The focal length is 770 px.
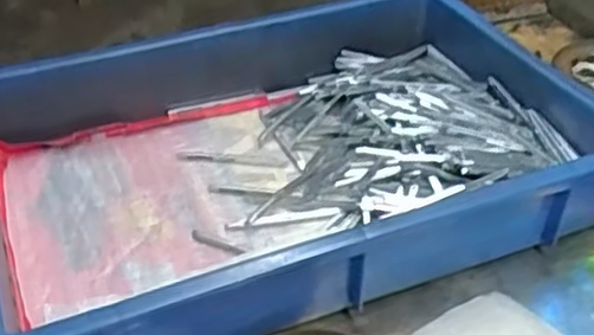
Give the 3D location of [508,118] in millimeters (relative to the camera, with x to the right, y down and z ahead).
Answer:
(162, -37, 603)

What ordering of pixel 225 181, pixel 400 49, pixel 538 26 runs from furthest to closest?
pixel 538 26, pixel 400 49, pixel 225 181

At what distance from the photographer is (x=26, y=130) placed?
2.084 feet

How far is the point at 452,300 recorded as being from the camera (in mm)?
504

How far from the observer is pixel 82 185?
593 mm

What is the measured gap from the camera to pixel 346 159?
1.971ft

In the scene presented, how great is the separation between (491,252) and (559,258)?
4.9cm

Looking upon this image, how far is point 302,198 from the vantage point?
0.570 metres

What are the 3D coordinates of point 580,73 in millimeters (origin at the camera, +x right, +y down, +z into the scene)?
(255, -84, 714)

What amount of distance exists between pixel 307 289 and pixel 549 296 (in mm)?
165

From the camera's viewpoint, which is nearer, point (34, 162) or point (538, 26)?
point (34, 162)

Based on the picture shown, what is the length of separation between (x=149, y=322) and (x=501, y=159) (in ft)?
0.922

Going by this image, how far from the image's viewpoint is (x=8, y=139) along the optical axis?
630 millimetres

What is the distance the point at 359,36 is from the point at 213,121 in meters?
0.151

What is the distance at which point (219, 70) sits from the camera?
0.662 m

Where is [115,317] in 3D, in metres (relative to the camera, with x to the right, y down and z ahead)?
(-0.097, 0.080, 0.400)

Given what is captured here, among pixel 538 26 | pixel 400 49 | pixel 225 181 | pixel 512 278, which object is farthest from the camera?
pixel 538 26

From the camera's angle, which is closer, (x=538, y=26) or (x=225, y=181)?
(x=225, y=181)

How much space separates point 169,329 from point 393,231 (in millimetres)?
141

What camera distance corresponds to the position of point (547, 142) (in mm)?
579

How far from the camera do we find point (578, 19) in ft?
2.589

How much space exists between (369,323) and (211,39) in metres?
0.278

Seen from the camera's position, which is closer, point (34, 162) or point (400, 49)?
point (34, 162)
